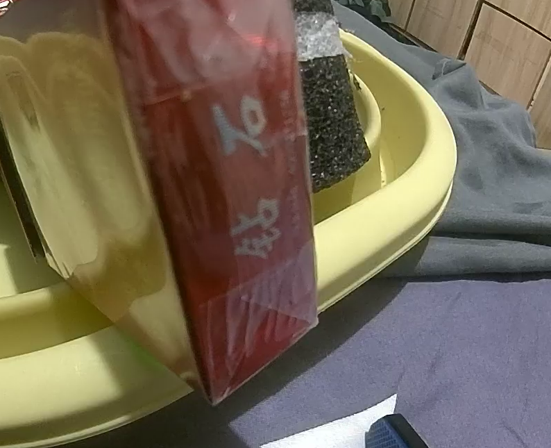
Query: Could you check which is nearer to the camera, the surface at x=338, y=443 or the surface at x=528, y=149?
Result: the surface at x=338, y=443
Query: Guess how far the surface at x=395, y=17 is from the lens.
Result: around 191 centimeters
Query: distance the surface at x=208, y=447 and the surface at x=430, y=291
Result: around 10 centimeters
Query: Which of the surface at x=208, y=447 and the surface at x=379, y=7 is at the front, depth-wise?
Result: the surface at x=208, y=447
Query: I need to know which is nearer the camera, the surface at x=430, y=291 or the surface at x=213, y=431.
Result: the surface at x=213, y=431
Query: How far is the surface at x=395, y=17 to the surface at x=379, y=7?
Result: around 21 centimeters
